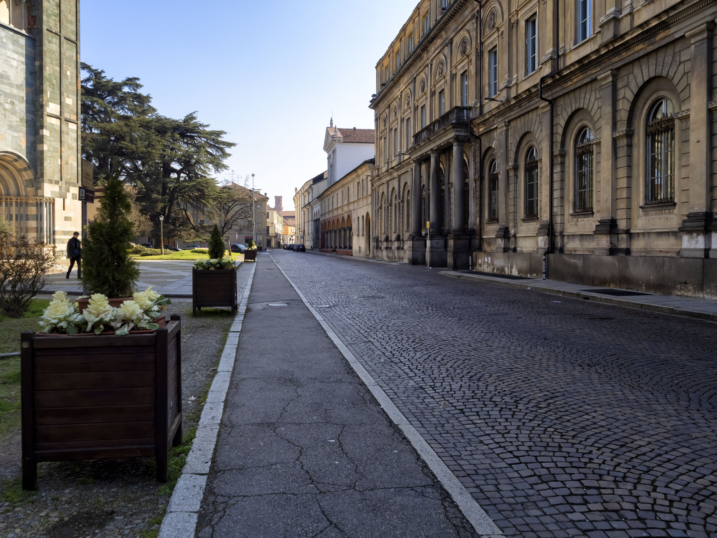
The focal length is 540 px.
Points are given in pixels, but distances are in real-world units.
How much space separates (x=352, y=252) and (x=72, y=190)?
38721mm

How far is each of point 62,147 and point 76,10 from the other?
7343 millimetres

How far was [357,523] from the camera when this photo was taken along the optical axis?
2.91 metres

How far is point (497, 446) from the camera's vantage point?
407 cm

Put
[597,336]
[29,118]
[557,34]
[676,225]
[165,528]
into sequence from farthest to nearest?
[29,118]
[557,34]
[676,225]
[597,336]
[165,528]

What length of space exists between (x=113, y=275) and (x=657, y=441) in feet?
15.3

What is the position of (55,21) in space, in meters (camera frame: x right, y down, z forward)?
(-15.19, -12.39, 27.28)

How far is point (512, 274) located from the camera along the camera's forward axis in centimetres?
2469

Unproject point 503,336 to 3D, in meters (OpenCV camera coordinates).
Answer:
(2.35, 1.09, 8.80)

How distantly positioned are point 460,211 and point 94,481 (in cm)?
2849

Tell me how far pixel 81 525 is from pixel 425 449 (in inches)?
87.7

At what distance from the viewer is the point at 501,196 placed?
26.5 meters

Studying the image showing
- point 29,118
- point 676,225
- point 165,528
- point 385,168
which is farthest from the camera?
point 385,168

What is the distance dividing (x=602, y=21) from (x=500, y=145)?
8919mm

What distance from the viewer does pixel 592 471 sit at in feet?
11.8

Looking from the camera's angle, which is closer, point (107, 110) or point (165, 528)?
point (165, 528)

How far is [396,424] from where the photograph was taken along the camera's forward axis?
452 cm

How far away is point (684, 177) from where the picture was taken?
14.9m

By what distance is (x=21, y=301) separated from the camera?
10.1 m

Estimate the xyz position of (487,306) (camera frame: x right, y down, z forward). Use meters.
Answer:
(3.12, 0.90, 13.20)

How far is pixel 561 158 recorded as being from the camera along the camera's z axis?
2130cm

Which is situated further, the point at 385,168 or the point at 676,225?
the point at 385,168

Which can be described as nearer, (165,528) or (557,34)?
(165,528)
